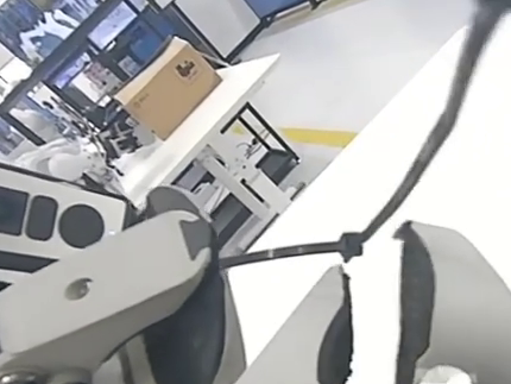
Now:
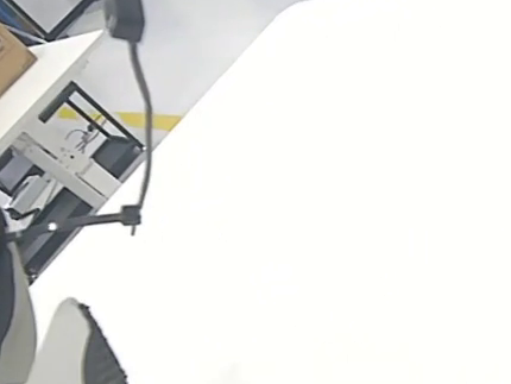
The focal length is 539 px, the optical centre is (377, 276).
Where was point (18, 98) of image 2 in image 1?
[205, 115]
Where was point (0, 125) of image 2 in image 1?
[190, 138]
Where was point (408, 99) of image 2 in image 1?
out of view
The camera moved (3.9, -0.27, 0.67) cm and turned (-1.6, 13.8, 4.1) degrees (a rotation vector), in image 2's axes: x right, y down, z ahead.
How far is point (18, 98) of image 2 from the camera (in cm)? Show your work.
In image 1: (205, 115)
Lens distortion: too large to triangulate
Estimated depth ≈ 138.7 cm
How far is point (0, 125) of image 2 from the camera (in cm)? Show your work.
In image 1: (190, 138)
Lens distortion: too large to triangulate
Estimated depth ≈ 132.0 cm
